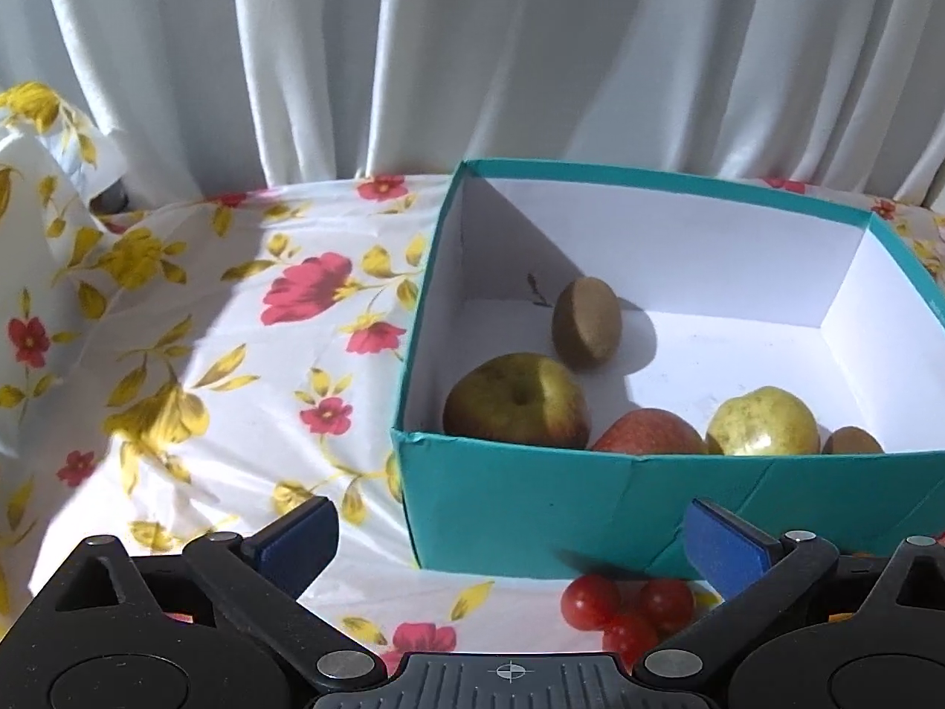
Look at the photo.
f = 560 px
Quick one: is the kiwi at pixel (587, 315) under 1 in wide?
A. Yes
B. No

B. No

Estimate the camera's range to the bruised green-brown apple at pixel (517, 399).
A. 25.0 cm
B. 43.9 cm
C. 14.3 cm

A. 25.0 cm

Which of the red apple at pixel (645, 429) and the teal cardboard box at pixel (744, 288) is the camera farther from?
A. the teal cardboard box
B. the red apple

A. the teal cardboard box

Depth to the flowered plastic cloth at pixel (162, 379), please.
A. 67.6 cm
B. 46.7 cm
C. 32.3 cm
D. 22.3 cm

C. 32.3 cm

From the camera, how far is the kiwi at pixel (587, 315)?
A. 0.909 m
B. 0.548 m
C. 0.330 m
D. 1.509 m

C. 0.330 m

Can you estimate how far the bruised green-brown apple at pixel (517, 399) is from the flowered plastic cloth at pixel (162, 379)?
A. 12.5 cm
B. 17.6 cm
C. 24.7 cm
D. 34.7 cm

C. 24.7 cm

